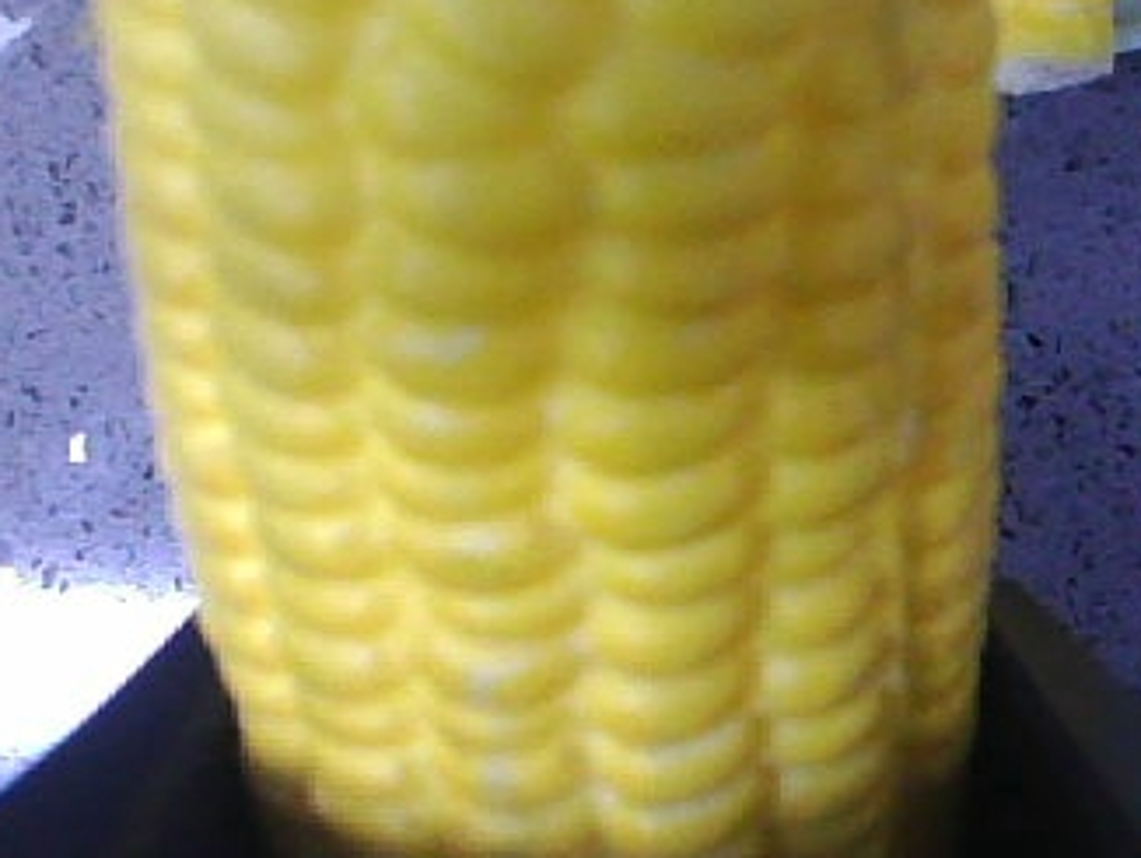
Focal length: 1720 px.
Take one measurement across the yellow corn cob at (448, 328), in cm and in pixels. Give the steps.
Physical size ~ 4.2 cm
Opposite edges: (150, 348), (995, 293)
Apparent size = sqrt((995 - 150)**2 + (348 - 293)**2) = 847 px
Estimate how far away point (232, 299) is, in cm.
7.8
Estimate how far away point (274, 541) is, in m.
0.084
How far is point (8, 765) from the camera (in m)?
0.236
